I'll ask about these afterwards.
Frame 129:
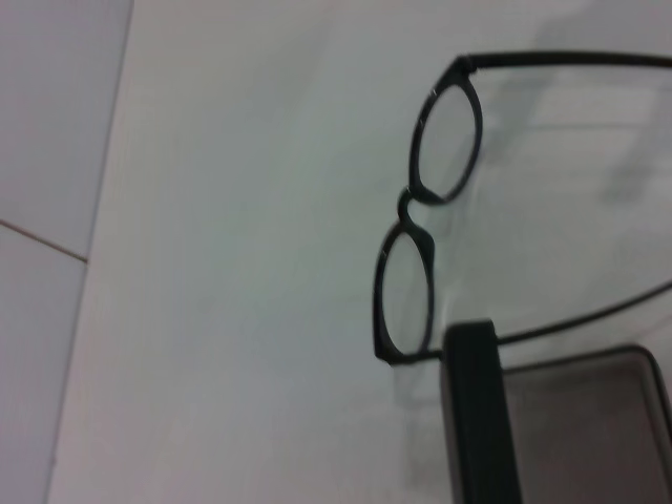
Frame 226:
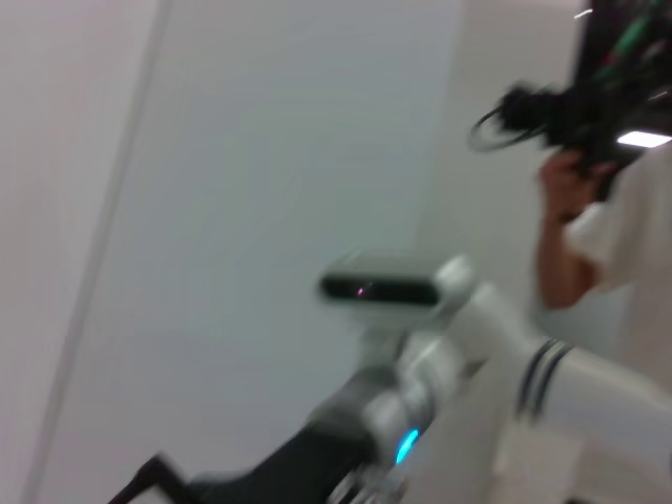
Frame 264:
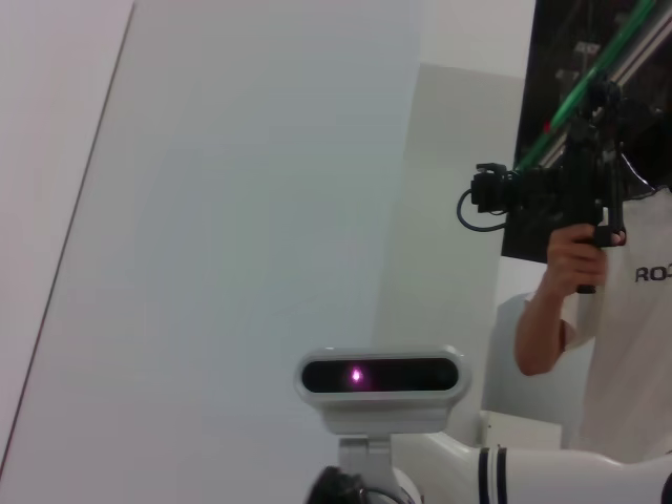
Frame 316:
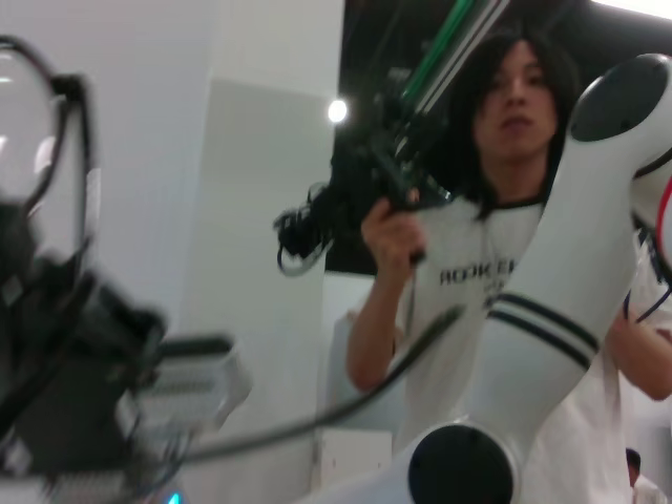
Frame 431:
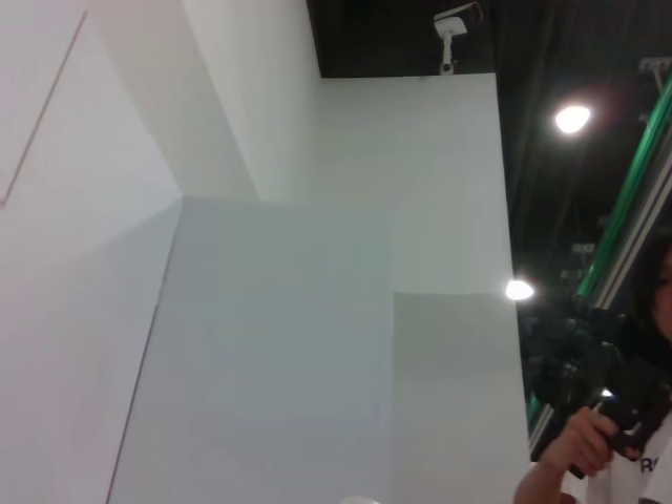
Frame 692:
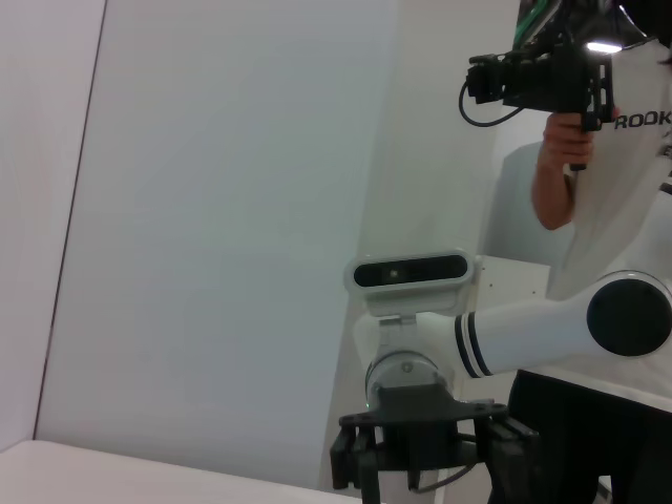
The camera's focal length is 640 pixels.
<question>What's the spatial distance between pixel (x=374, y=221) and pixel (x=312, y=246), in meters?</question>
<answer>0.98 m</answer>
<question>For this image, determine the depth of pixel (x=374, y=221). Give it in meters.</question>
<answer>1.87 m</answer>
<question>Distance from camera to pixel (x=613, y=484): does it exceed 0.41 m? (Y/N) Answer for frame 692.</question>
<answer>Y</answer>
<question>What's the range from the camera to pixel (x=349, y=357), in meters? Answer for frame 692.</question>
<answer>0.93 m</answer>
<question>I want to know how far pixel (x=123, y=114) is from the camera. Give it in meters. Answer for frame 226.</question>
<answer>0.81 m</answer>
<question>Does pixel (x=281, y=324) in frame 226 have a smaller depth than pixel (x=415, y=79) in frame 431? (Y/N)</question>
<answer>Y</answer>
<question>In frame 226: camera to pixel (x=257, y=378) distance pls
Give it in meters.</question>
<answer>0.81 m</answer>
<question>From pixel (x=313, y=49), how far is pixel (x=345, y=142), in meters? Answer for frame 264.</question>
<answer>0.14 m</answer>
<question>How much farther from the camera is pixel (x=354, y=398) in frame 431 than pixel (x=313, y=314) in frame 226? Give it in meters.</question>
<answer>0.15 m</answer>
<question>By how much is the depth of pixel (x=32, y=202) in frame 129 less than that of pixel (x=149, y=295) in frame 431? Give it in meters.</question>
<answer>0.58 m</answer>
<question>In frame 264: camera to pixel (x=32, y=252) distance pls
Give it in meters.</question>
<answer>0.72 m</answer>
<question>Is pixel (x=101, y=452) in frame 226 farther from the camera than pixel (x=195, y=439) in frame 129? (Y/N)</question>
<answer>Y</answer>
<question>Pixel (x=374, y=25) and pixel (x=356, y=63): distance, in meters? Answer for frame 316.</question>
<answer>0.55 m</answer>
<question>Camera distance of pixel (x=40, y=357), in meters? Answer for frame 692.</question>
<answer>0.85 m</answer>
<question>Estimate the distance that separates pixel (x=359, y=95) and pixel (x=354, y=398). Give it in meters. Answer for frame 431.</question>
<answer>1.83 m</answer>
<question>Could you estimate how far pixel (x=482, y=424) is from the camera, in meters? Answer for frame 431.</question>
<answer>1.91 m</answer>
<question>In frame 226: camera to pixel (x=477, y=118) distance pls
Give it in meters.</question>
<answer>1.83 m</answer>
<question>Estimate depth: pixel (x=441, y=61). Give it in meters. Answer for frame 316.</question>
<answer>3.86 m</answer>
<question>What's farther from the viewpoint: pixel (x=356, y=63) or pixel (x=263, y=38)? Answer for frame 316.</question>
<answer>Pixel (x=356, y=63)</answer>
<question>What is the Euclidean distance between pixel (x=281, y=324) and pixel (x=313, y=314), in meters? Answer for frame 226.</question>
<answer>0.04 m</answer>
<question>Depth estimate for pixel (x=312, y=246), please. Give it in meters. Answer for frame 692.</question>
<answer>0.91 m</answer>
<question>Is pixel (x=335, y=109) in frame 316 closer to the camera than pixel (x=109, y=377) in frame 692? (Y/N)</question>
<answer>N</answer>
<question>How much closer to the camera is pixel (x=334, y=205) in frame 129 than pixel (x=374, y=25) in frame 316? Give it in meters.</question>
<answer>4.36 m</answer>
